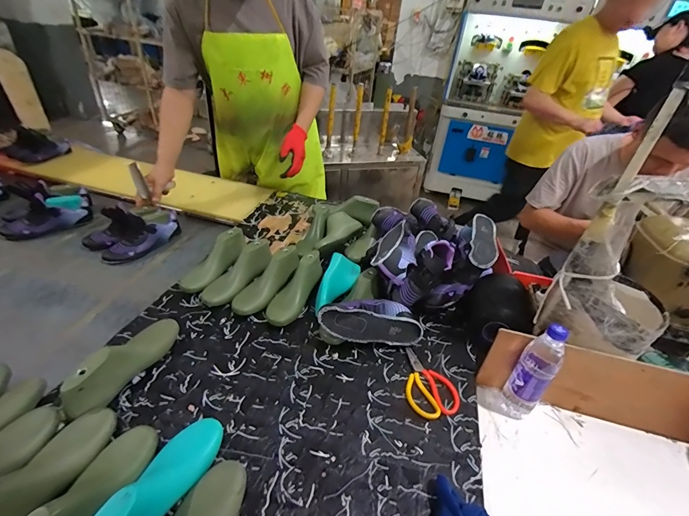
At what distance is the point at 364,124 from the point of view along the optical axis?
1.96m

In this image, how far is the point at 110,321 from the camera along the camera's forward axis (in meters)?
0.88

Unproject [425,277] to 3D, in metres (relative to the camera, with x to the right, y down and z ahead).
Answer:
(0.200, 0.047, 0.857)

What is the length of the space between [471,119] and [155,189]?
226.1cm

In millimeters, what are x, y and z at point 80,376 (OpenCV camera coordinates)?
(-448, 201, 586)

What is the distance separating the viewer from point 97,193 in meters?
1.29

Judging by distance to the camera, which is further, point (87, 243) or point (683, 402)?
point (87, 243)

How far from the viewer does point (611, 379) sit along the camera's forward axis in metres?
0.67

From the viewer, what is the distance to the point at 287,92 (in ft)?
3.91

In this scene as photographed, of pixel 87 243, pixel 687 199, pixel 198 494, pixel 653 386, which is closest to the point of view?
pixel 198 494

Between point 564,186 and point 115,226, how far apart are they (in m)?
1.50

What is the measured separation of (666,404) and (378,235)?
2.393 ft

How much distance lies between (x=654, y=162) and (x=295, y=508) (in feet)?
4.03

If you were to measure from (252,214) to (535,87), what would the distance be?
4.570 ft

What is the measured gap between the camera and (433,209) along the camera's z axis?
989mm

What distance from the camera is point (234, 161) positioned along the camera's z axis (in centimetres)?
133.6

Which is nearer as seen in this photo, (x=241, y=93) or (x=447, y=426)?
(x=447, y=426)

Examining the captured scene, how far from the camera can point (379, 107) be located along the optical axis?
6.631ft

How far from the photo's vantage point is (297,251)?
0.93 meters

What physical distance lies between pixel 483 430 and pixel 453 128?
2435mm

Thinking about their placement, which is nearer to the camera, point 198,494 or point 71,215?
point 198,494

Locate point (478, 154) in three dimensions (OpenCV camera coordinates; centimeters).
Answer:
(104.5, -80.5, 268.9)

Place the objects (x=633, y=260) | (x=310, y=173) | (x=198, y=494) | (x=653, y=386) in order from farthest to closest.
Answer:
(x=310, y=173), (x=633, y=260), (x=653, y=386), (x=198, y=494)
